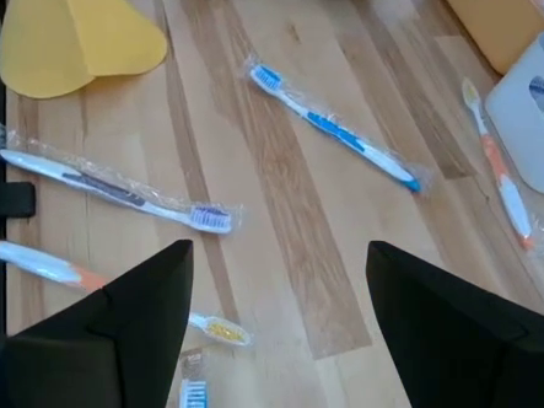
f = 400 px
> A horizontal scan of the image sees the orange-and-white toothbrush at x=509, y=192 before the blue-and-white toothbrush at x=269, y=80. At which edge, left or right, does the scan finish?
Left.
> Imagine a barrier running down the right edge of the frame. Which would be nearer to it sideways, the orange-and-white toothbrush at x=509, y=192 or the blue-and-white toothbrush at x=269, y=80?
The orange-and-white toothbrush.
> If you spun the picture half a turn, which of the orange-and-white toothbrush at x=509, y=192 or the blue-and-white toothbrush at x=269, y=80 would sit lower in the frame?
The blue-and-white toothbrush.
